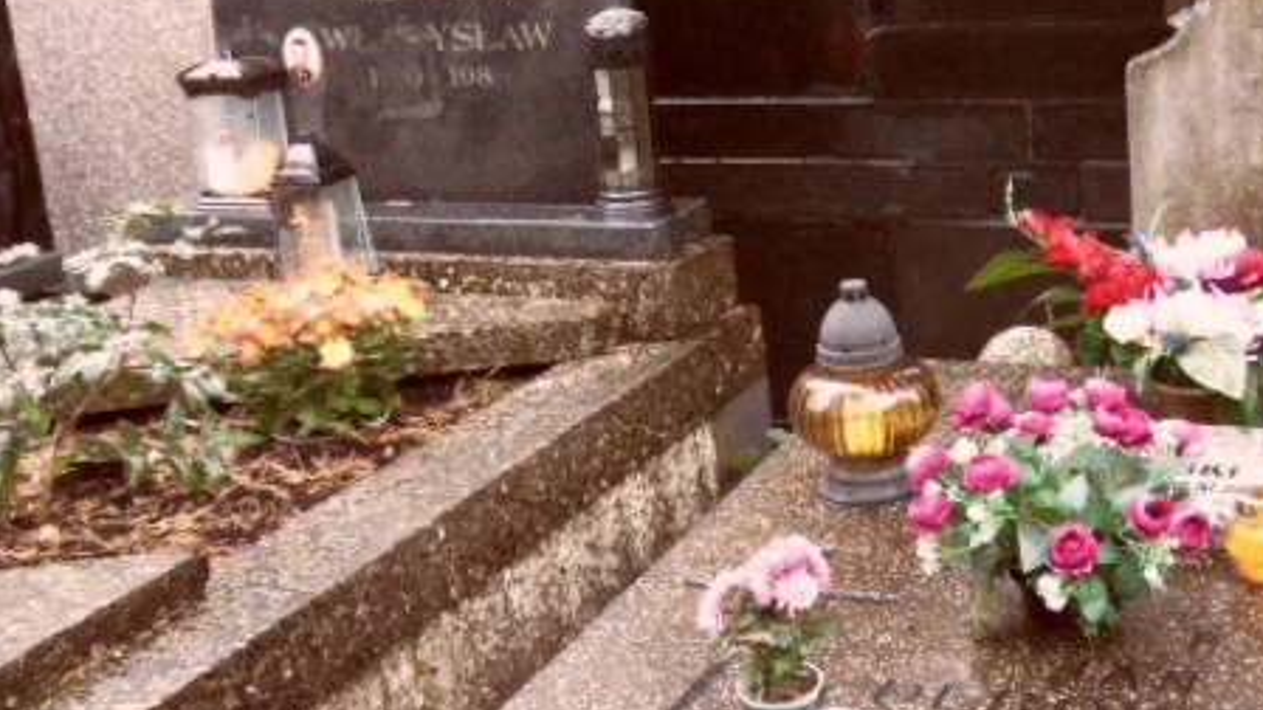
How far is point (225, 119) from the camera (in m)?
3.804
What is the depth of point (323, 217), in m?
3.575
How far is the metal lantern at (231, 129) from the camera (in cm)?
387.6
